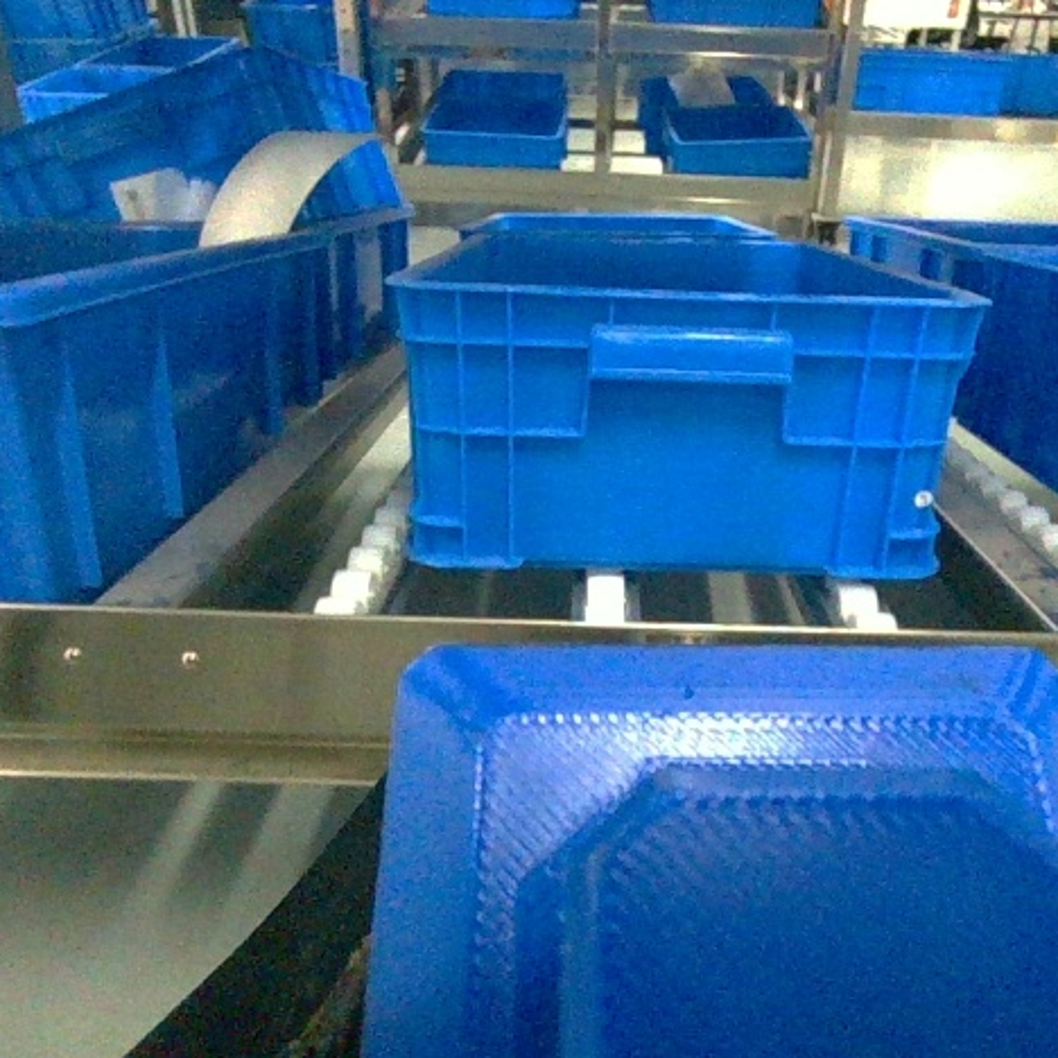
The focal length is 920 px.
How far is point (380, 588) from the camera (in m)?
0.541
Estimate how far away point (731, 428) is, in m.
0.489
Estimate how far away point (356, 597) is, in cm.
50.6
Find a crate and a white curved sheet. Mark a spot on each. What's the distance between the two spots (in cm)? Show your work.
Crate: pixel (681, 412), depth ~ 48.4 cm
White curved sheet: pixel (285, 188), depth ~ 77.1 cm
Offset across the image ~ 39.0 cm
Depth offset = 77.1 - 48.4 = 28.7 cm
Distance = sqrt(offset across the image**2 + depth offset**2) = sqrt(39.0**2 + 28.7**2) = 48.4 cm
